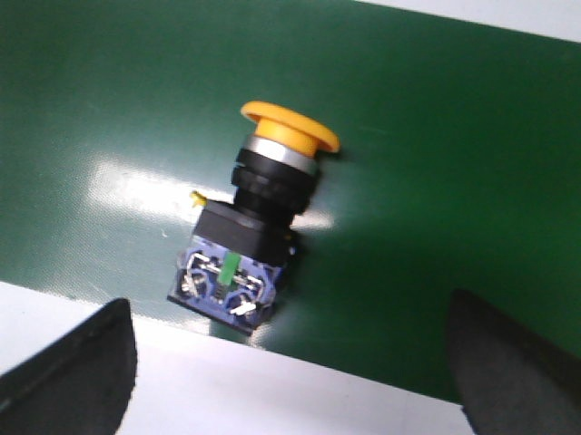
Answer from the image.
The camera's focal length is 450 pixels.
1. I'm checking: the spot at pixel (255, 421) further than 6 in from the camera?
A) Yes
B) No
A
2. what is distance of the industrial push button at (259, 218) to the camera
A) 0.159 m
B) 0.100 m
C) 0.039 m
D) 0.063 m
A
